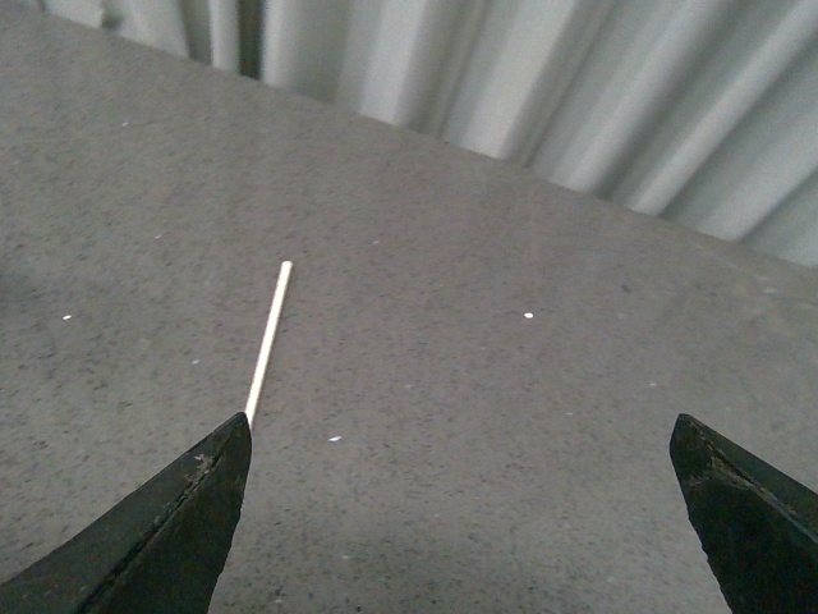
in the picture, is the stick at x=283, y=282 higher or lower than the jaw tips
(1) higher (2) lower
1
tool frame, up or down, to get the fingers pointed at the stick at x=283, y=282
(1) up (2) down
2
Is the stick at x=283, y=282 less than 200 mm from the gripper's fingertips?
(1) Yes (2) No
2
